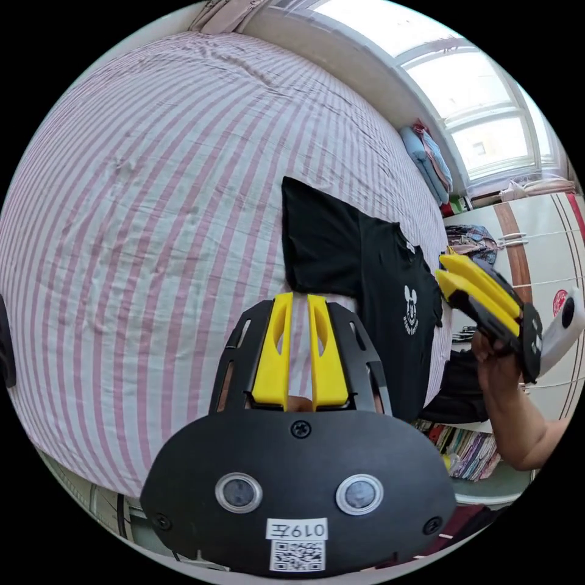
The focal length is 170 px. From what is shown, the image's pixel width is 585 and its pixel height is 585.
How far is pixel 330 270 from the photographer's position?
286 millimetres

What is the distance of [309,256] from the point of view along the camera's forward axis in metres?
0.267

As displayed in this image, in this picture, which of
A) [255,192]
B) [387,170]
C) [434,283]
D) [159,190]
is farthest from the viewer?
[434,283]

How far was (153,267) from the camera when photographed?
15.0 cm

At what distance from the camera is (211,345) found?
181 mm

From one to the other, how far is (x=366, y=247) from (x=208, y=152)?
0.350 meters

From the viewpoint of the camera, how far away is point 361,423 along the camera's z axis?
4.6 cm

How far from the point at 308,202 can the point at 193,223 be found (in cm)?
19.2

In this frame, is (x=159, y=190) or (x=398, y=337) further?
(x=398, y=337)

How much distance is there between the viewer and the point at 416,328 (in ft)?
1.552

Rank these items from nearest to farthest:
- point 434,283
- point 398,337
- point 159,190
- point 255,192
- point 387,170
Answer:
point 159,190 → point 255,192 → point 398,337 → point 387,170 → point 434,283

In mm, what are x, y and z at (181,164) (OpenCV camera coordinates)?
(-153, -178, 160)

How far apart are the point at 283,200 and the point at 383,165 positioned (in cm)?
51.8

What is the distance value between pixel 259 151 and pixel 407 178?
778 millimetres

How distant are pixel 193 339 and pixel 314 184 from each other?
12.94 inches

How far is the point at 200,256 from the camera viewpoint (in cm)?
18.0

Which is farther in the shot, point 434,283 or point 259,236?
point 434,283

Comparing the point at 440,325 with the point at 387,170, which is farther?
the point at 440,325

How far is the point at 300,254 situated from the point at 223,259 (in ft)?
0.377

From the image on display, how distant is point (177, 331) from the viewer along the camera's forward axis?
16.2 cm

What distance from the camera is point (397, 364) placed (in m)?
0.394

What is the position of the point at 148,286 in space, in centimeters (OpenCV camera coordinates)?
(-16.0, -1.1, 14.7)

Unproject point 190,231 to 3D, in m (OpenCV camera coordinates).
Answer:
(-0.124, -0.076, 0.173)
